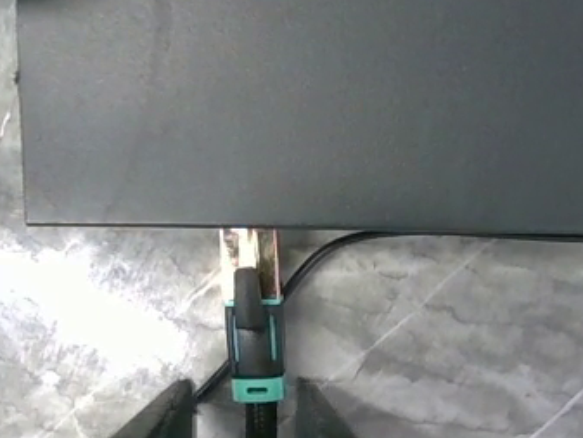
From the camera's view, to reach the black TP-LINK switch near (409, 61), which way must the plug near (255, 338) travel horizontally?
right

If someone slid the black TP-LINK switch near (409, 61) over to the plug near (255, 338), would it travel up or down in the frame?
down

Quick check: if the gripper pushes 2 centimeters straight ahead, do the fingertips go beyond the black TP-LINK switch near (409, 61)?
no

